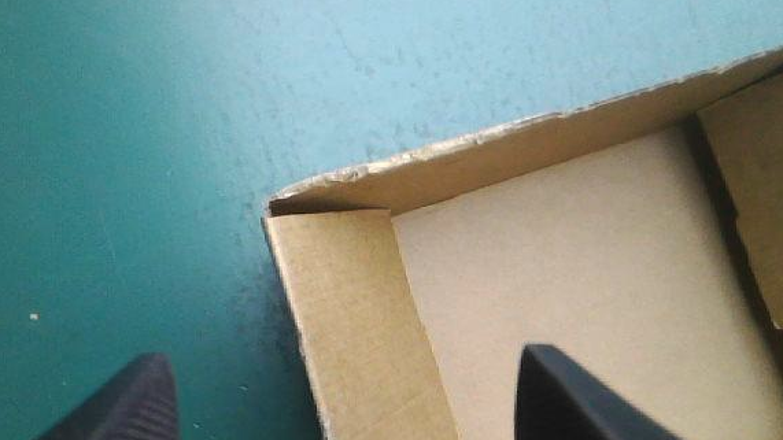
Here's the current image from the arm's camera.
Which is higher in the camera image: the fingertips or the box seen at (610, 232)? The box seen at (610, 232) is higher in the camera image.
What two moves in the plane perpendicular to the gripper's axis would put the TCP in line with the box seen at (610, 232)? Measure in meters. Go 0.140 m right and 0.060 m down.
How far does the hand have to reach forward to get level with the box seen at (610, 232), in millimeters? About 227 mm, forward only.
